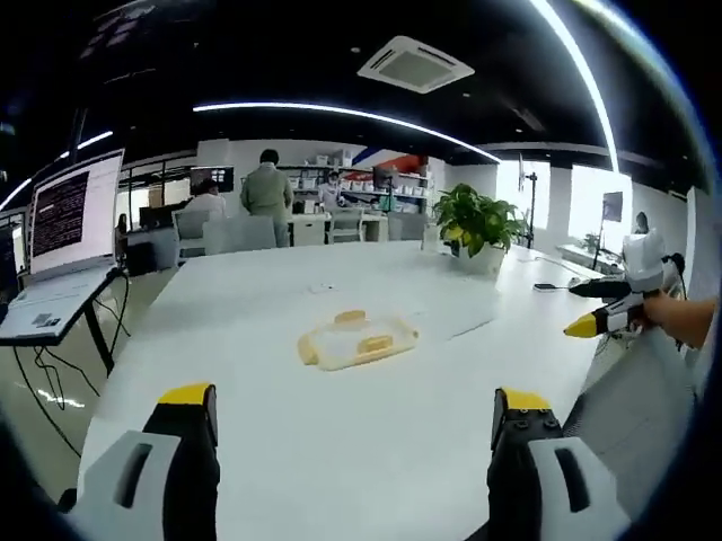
**Question:** Say which is more distant from the camera: pixel (221,431) or pixel (516,364).
**Answer:** pixel (516,364)

**Question:** Say which is more distant from the camera: pixel (437,154) or pixel (392,107).
**Answer:** pixel (437,154)

**Question:** Say which is more distant from the camera: pixel (284,278) or pixel (519,404).
**Answer:** pixel (284,278)

